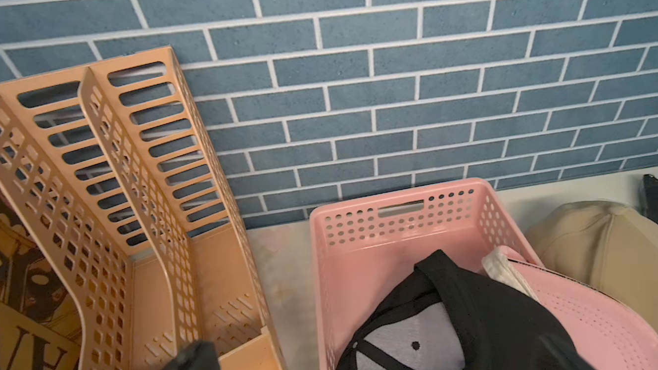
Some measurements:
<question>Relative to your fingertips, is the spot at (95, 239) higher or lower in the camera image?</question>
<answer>higher</answer>
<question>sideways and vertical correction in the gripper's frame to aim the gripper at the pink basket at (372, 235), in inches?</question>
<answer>0.1 inches to the left, then 9.1 inches down</answer>
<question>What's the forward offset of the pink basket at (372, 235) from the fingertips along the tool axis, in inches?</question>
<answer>~12.7 inches</answer>
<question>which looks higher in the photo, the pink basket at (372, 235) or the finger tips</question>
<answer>the pink basket at (372, 235)</answer>
